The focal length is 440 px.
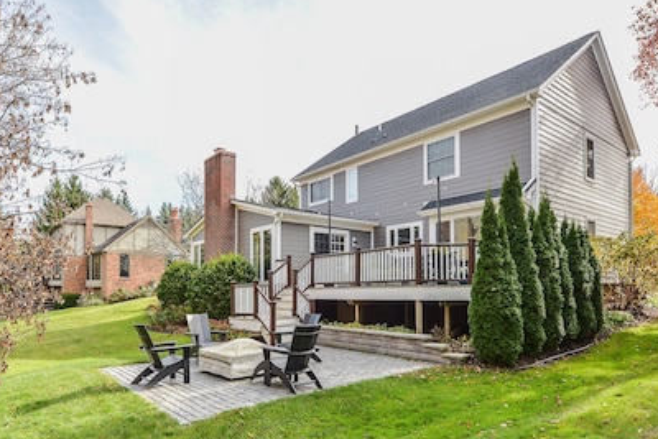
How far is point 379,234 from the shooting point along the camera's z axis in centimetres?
1724

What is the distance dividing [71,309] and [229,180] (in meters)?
14.0

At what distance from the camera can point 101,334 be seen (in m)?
14.7

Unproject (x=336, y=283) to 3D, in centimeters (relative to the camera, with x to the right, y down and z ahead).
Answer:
(17, 187, 1253)

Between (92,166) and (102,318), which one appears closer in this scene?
(92,166)

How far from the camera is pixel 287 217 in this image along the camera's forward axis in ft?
52.7

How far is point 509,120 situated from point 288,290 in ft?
27.4

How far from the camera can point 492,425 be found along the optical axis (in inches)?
210

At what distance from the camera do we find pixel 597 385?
276 inches

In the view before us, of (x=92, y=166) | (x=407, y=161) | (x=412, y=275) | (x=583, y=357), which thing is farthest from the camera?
(x=407, y=161)

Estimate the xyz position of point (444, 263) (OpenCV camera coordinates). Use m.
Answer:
(2.66, 1.09, 10.54)

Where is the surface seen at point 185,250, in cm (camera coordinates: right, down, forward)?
(-1044, 235, 3118)

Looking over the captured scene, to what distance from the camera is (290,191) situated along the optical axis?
38.5m

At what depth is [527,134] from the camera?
1358cm

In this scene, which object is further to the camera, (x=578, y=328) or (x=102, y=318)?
(x=102, y=318)

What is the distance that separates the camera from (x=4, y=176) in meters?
4.10

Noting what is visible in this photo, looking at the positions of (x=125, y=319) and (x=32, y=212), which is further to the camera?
(x=125, y=319)

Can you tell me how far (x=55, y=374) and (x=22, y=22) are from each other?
686 cm

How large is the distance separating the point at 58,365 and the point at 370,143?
46.3 feet

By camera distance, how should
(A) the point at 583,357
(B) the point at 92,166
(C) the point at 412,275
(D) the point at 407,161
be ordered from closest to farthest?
(B) the point at 92,166, (A) the point at 583,357, (C) the point at 412,275, (D) the point at 407,161

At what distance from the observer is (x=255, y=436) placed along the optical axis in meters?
4.86

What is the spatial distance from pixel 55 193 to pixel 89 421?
303cm

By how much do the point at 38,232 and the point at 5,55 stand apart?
2.00 metres
